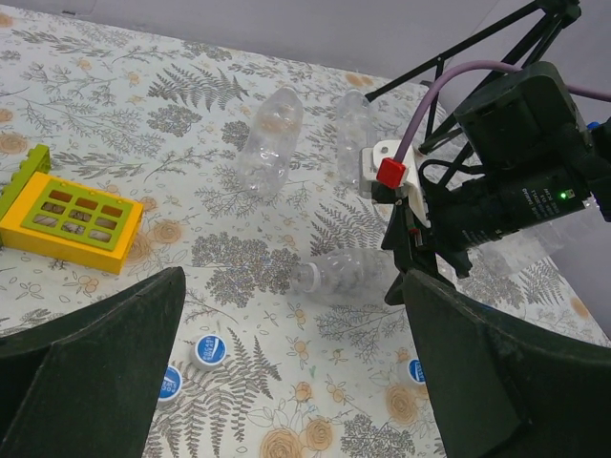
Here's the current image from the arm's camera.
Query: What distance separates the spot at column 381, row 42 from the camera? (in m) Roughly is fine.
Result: That's 0.78 m.
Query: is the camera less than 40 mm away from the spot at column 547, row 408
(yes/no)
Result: No
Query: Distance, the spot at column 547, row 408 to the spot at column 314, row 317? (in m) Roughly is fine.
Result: I'd say 0.35 m.
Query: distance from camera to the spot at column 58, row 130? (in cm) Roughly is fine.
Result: 40 cm from the camera.
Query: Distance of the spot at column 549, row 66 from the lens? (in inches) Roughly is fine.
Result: It's roughly 10 in from the lens.
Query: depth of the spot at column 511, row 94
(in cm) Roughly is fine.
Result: Depth: 26 cm.
